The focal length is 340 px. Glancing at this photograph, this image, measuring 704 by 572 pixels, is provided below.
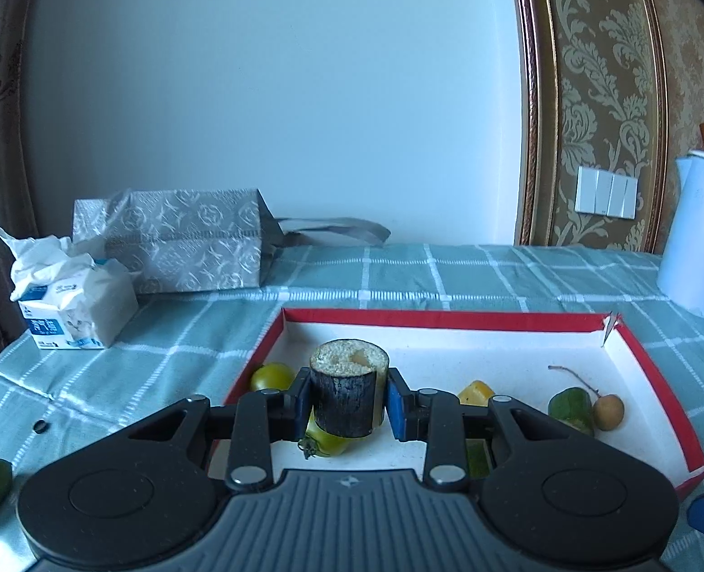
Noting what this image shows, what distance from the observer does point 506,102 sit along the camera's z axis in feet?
1.699

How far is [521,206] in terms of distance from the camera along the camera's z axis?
54.3 cm

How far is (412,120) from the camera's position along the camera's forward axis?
1.872ft

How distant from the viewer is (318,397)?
0.128 meters

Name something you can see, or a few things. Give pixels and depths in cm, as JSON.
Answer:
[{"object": "tissue pack", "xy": [72, 305], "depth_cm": 25.4}, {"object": "dark-skinned fruit chunk", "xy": [349, 391], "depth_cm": 12.2}, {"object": "red tray", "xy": [443, 319], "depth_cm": 27.7}, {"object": "worktop", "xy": [126, 377], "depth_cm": 24.9}]

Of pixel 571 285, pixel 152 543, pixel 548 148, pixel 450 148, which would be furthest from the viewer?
pixel 450 148

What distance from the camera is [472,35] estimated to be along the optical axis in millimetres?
480

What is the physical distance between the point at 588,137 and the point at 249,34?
68.0cm

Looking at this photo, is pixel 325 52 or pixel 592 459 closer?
pixel 592 459

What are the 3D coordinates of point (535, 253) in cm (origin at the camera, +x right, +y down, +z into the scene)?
(29.5, -5.3, 48.6)

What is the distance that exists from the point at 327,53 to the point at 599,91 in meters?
0.530

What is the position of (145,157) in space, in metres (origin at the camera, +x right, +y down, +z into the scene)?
(-0.459, -0.289, 0.614)

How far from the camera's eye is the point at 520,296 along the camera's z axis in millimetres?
365

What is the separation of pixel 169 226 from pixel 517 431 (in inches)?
16.27

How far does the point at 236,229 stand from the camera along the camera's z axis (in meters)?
0.382

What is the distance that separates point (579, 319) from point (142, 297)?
0.497 metres

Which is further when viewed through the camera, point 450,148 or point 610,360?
point 450,148

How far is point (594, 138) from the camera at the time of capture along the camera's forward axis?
0.479 metres
